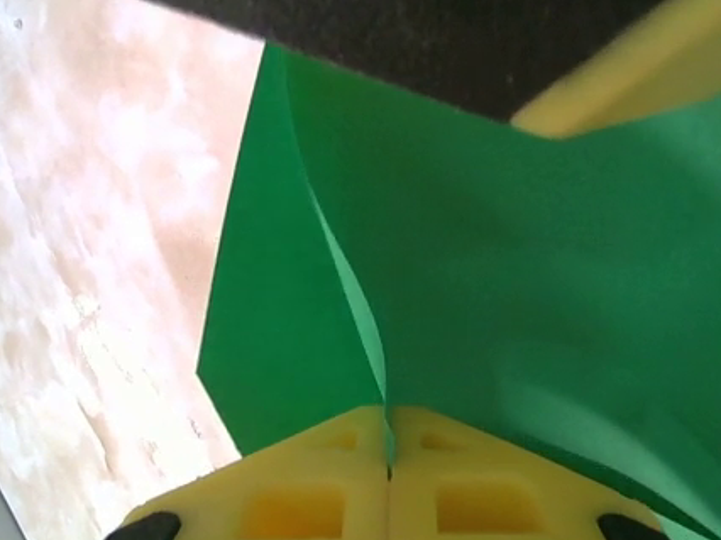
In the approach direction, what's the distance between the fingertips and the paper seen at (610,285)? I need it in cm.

1.5cm

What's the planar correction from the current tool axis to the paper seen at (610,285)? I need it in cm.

Right by 3.2cm and up by 1.6cm

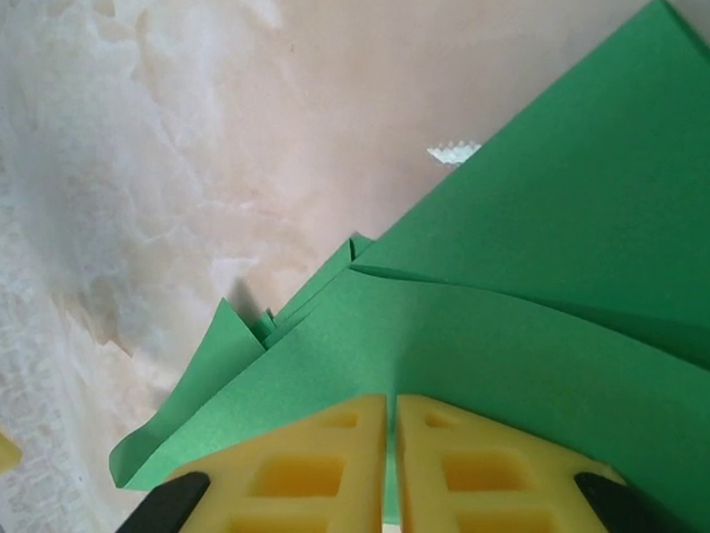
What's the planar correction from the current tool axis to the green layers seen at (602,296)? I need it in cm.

Right by 2.6cm and up by 3.5cm

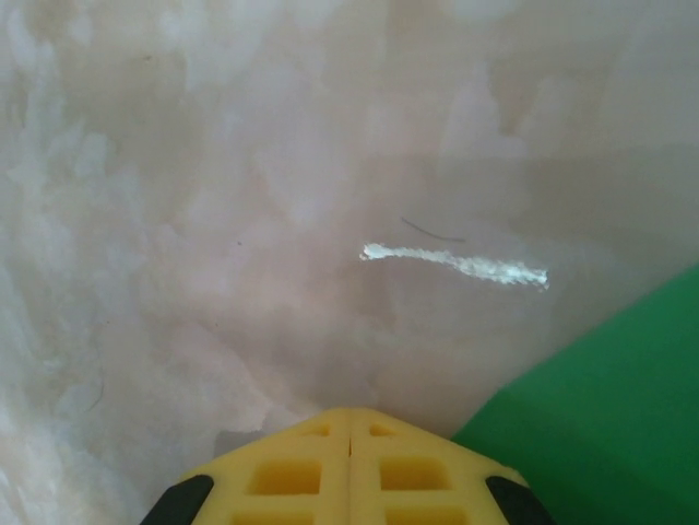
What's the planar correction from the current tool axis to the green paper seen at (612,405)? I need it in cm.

Right by 4.3cm and up by 2.1cm

